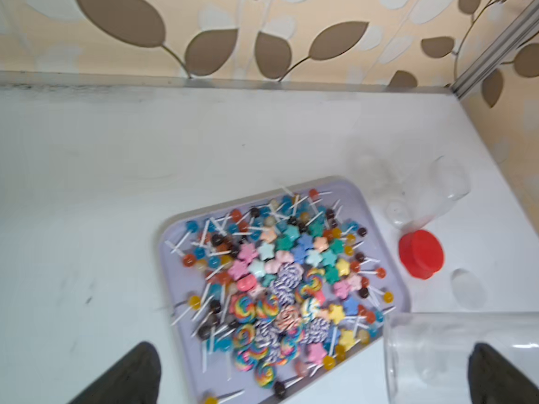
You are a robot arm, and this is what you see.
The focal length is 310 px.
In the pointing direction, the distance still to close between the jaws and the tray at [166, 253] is 23.3 centimeters.
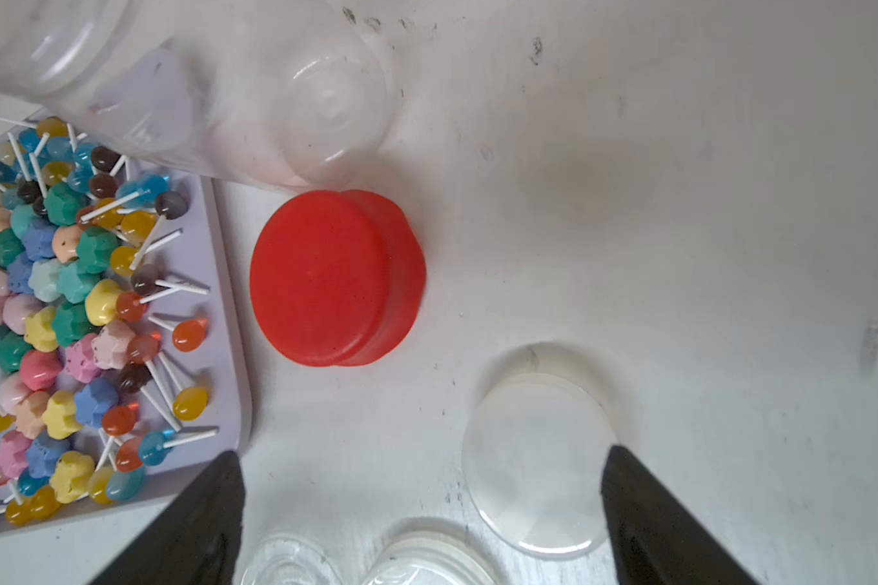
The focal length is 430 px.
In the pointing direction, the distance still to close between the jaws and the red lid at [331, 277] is 7.8 centimeters.
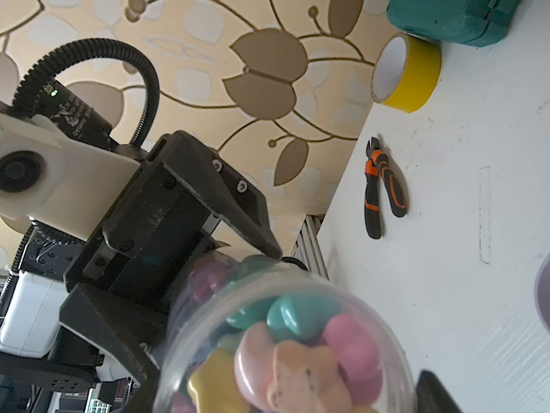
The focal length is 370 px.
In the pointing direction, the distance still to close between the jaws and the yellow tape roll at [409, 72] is 40.4 centimeters.
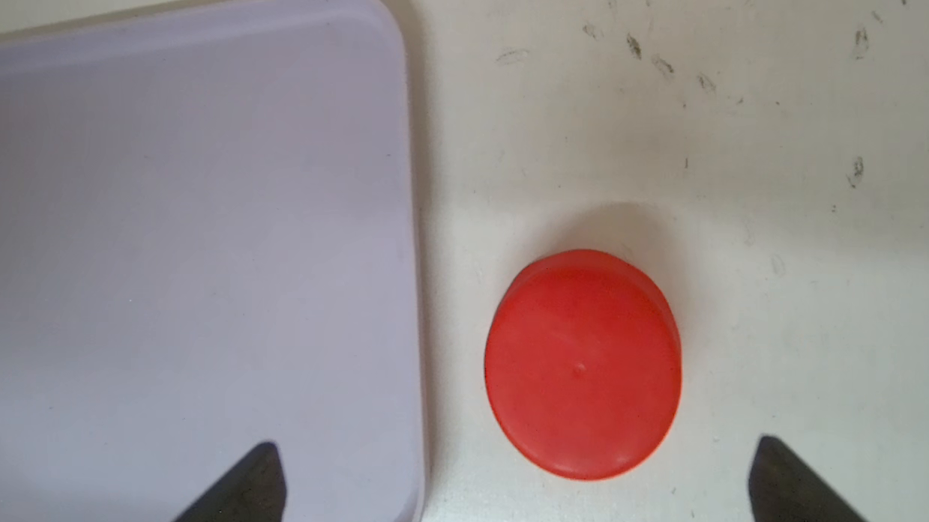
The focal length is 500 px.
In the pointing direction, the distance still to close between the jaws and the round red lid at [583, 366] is 6.1 centimeters.
